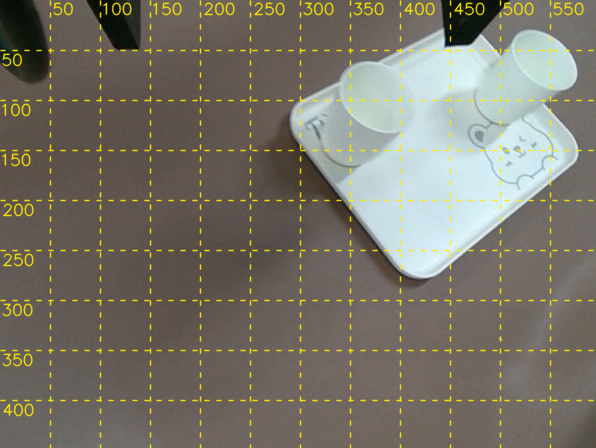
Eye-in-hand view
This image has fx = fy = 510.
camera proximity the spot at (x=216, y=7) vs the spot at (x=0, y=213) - The spot at (x=0, y=213).
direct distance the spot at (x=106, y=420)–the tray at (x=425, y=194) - 36.9 centimetres.
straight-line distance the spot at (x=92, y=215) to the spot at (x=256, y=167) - 16.0 centimetres.
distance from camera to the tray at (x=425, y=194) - 54.1 centimetres.
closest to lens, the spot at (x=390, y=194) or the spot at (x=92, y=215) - The spot at (x=92, y=215).
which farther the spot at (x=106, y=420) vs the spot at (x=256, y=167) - The spot at (x=256, y=167).
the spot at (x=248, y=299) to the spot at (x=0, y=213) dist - 22.0 centimetres.
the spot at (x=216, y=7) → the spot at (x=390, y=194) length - 27.9 centimetres.
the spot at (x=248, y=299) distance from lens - 44.4 centimetres.
